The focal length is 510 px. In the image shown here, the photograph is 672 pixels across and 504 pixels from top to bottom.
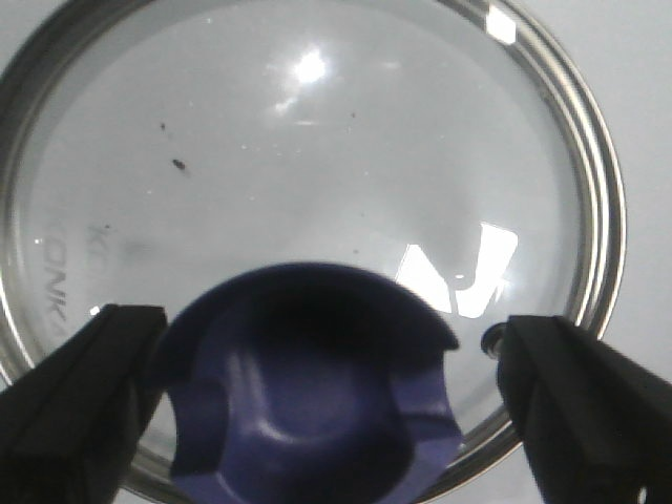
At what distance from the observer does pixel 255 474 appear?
0.105 metres

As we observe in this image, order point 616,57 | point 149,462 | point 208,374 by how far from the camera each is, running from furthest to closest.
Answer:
point 149,462
point 616,57
point 208,374

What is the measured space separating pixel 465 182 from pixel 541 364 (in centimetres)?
6.6

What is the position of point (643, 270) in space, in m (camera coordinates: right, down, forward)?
(0.093, 0.013, 0.157)

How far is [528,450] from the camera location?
0.088 m

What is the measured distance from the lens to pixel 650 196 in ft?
0.488

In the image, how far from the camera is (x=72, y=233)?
0.141m

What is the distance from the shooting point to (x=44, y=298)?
14.8cm

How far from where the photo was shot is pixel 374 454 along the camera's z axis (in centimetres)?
10.7

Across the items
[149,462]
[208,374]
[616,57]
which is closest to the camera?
[208,374]

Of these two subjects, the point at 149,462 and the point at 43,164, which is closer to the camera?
the point at 43,164

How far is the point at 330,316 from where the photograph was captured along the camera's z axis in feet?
0.335

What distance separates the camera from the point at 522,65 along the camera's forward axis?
0.132 meters

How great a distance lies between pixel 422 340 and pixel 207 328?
0.040 meters

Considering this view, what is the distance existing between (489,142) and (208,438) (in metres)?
0.100

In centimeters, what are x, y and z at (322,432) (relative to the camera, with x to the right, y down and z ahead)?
(-0.3, 4.3, 10.9)

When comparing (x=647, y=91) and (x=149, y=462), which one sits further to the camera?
(x=149, y=462)

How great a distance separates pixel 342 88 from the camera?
0.433 feet

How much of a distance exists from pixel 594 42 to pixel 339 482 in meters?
0.122

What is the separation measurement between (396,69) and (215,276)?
76mm

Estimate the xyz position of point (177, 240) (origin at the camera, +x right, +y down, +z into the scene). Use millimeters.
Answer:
(-44, 3, 144)

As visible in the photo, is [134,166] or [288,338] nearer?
[288,338]

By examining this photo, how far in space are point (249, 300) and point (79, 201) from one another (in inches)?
2.76
